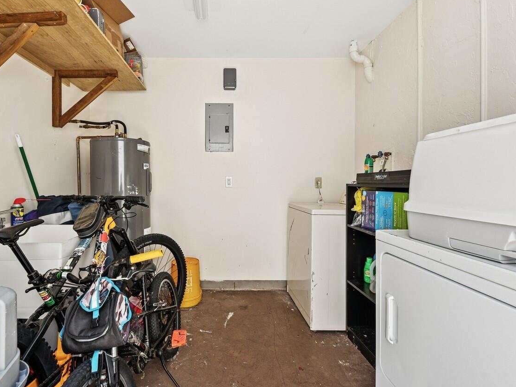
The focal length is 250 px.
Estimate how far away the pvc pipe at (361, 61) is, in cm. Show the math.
Edge pixels: (349, 44), (373, 78)
True size ≈ 39.2 cm
Size in the image = sqrt((373 - 349)^2 + (78 - 44)^2) = 42 px
Depth = focal length * true size / size in the image = 250 * 39.2 / 42 = 233.3 cm
